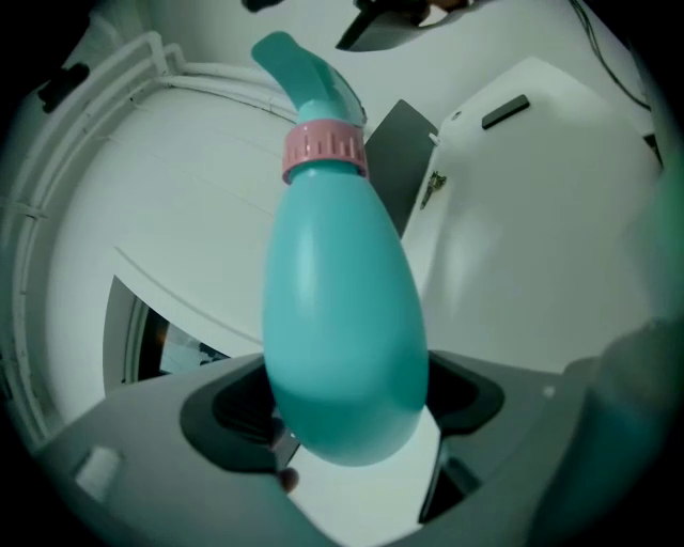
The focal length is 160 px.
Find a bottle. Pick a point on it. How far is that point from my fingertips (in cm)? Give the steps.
Where the fingertips would meet: at (355, 346), depth ≈ 11.0 cm
Bottle: at (345, 348), depth ≈ 5.7 cm
Forward = object depth − fingertip depth = 5.7 − 11.0 = -5.3 cm
Right of the fingertips ≈ -0.8 cm
Down from the fingertips ≈ -2.5 cm
Straight-line distance = √(forward² + right² + down²) = √((-5.3)² + (-0.8)² + (-2.5)²) = 5.9 cm
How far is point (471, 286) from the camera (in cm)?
21.9
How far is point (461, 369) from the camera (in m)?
0.06
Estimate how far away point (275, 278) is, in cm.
6.6
